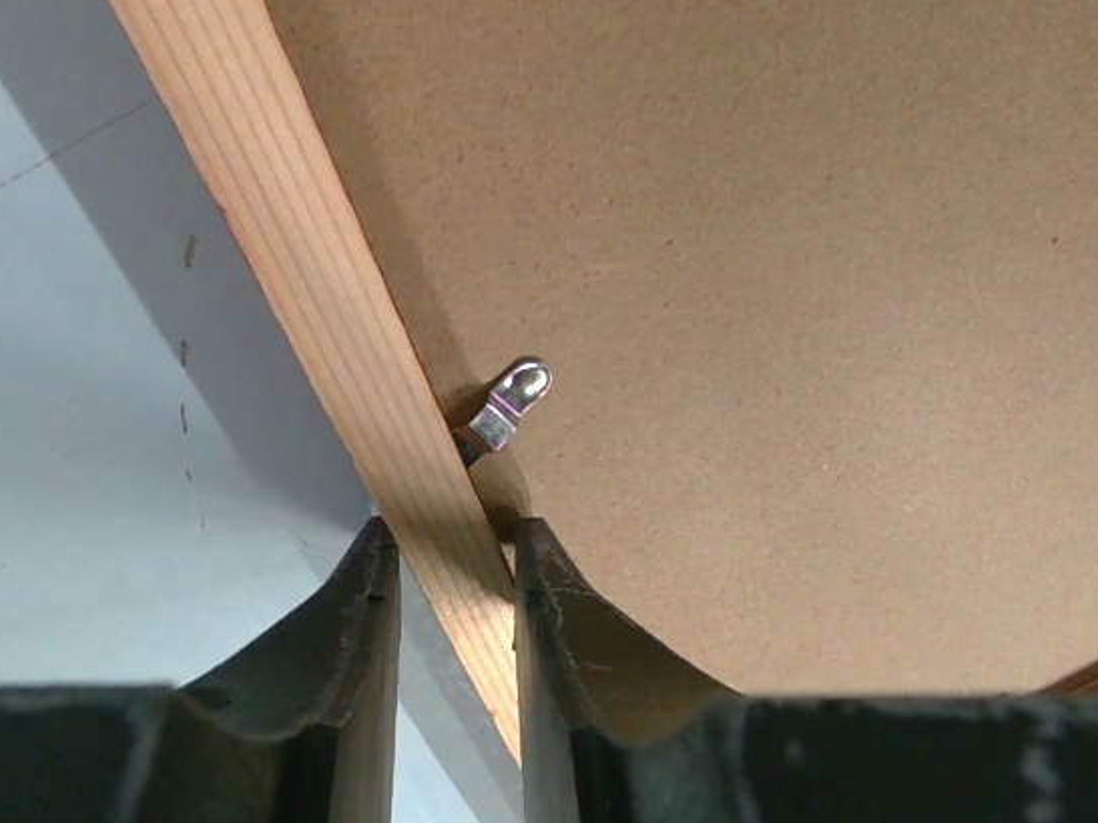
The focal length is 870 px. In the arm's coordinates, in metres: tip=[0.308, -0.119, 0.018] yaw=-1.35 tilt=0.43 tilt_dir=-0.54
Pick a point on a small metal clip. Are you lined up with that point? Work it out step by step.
Small metal clip: pixel (512, 398)
Where the gripper would land: (464, 539)
Offset right in the picture ≈ 0.009 m
Offset up in the picture ≈ 0.026 m
Picture right, in the arm's axes = (cos(yaw), sin(yaw)) = (cos(-1.35), sin(-1.35)) = (0.219, -0.976)
Picture up, in the arm's axes = (-sin(yaw), cos(yaw)) = (0.976, 0.219)
Move = offset right · picture right + offset up · picture up = 0.009 · (0.219, -0.976) + 0.026 · (0.976, 0.219) = (0.027, -0.003) m
Target = tip + move = (0.308, -0.119) + (0.027, -0.003) = (0.335, -0.122) m
Distance to move = √(0.027² + (-0.003)²) = 0.027 m
Lined up (within 0.02 m)? 0.027 ≥ 0.02, so no
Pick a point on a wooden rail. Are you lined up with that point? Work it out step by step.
Wooden rail: pixel (302, 247)
Where the gripper would land: (464, 539)
Offset right in the picture ≈ -0.022 m
Offset up in the picture ≈ 0.057 m
Picture right, in the arm's axes = (cos(yaw), sin(yaw)) = (cos(-1.35), sin(-1.35)) = (0.219, -0.976)
Picture up, in the arm's axes = (-sin(yaw), cos(yaw)) = (0.976, 0.219)
Move = offset right · picture right + offset up · picture up = -0.022 · (0.219, -0.976) + 0.057 · (0.976, 0.219) = (0.051, 0.034) m
Target = tip + move = (0.308, -0.119) + (0.051, 0.034) = (0.359, -0.085) m
Distance to move = √(0.051² + 0.034²) = 0.061 m
Lined up (within 0.02 m)? 0.061 ≥ 0.02, so no
